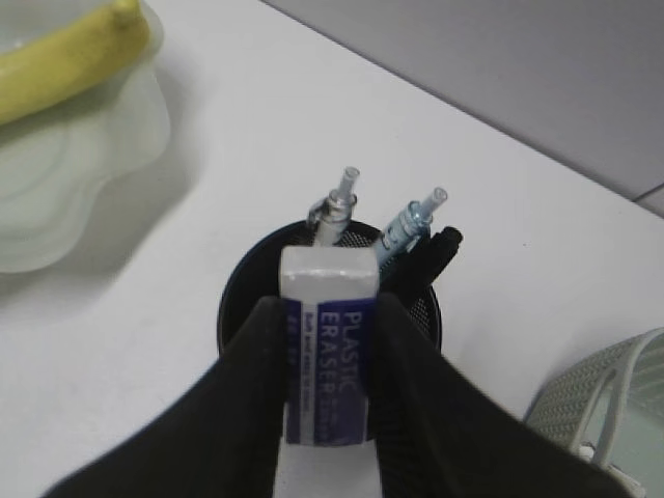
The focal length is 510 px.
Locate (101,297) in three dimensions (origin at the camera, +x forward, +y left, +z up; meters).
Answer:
(0.262, 0.119, -0.034)

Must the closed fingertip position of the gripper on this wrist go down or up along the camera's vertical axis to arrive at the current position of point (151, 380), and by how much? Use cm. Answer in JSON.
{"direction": "down", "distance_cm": 4.9}

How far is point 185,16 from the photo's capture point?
330mm

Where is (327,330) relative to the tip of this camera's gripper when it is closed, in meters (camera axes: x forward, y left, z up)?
(-0.013, 0.000, 0.004)

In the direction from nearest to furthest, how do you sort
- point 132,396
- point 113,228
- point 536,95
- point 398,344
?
point 398,344, point 132,396, point 113,228, point 536,95

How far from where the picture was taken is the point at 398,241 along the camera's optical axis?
7.09 inches

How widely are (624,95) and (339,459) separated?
243mm

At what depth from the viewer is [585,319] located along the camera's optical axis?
1.010ft

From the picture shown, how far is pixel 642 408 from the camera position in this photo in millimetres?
281

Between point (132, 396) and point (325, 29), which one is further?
point (325, 29)

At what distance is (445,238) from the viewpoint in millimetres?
175

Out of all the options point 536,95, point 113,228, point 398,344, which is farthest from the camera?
point 536,95

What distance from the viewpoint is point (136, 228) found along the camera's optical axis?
277 mm

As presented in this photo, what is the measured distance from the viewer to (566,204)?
0.333 m

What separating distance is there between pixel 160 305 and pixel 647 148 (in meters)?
0.290

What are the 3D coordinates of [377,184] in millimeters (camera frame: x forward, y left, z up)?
(314, -27, 28)

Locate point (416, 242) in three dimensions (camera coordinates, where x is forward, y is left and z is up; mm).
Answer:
(185, -30, -4)

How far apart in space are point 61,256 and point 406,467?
0.242 metres

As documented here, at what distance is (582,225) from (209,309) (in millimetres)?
238

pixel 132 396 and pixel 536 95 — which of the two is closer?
pixel 132 396

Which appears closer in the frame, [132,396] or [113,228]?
[132,396]

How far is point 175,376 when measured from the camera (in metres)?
0.256

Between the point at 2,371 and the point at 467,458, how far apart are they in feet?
0.834

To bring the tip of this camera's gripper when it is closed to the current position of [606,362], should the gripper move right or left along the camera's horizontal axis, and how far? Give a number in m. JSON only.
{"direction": "right", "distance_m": 0.123}

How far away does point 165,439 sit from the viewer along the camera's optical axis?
67 millimetres

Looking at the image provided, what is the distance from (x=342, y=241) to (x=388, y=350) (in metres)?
0.106

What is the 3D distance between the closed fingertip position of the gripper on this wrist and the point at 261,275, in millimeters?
71
